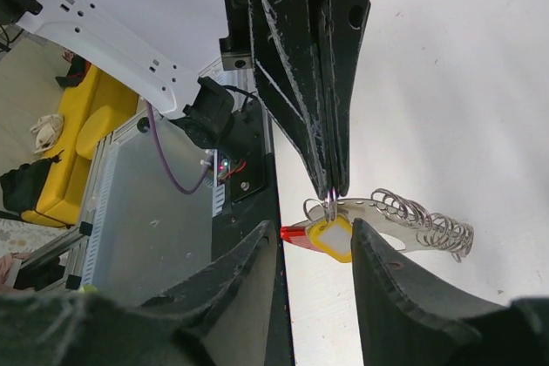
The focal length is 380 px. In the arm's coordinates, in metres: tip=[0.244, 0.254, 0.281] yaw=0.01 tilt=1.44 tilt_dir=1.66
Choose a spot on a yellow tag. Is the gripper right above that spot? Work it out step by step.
Yellow tag: at (330, 235)
Where the gripper would land: (473, 328)
Offset right in the picture: about -0.016 m
Offset up in the picture: about 0.014 m
Picture right, in the arm's axes = (cos(yaw), sin(yaw)) = (cos(0.01), sin(0.01)) = (1.000, 0.010)
Picture up, in the arm's axes = (-sin(yaw), cos(yaw)) = (-0.010, 1.000)
Move = offset right * picture right + offset up * picture up = -0.016 * (1.000, 0.010) + 0.014 * (-0.010, 1.000) = (-0.016, 0.014) m
Goal = tip + move = (0.244, 0.254) + (-0.016, 0.014) = (0.228, 0.268) m
Length of the move = sqrt((-0.016)^2 + 0.014^2) = 0.021 m
Lined up (within 0.02 m)? 0.021 >= 0.02, so no
